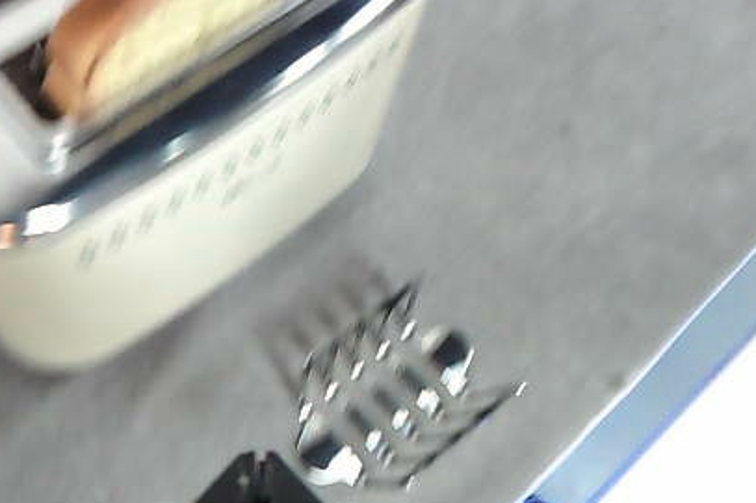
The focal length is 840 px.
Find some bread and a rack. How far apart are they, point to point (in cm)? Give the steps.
Bread: at (177, 2), depth: about 29.1 cm
Rack: at (383, 390), depth: about 45.8 cm
Gap in the image plane: about 17.8 cm
Depth gap = 45.8 - 29.1 = 16.7 cm
Straight-line distance = sqrt(gap in the image plane^2 + depth gap^2) = sqrt(17.8^2 + 16.7^2) = 24.4 cm
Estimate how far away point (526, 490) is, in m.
0.446
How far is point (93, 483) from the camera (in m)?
0.435
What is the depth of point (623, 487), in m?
0.453
